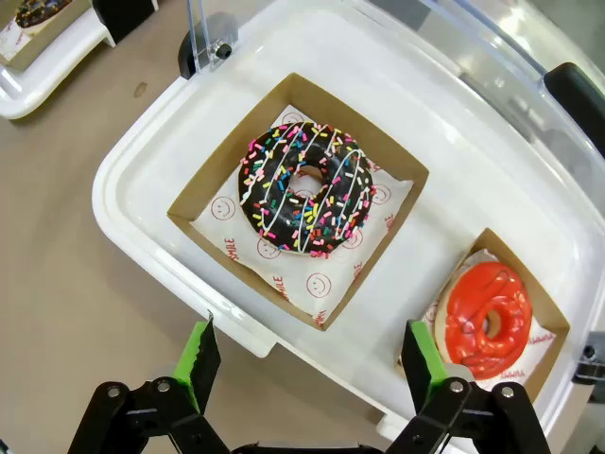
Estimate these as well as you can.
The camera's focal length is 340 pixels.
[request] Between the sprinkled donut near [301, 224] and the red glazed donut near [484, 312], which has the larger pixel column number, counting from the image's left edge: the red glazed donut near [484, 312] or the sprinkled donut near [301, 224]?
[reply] The red glazed donut.
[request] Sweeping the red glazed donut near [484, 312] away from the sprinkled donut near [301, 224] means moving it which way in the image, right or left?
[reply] Right.
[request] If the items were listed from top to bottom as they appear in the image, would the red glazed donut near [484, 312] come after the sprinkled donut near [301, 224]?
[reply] Yes.
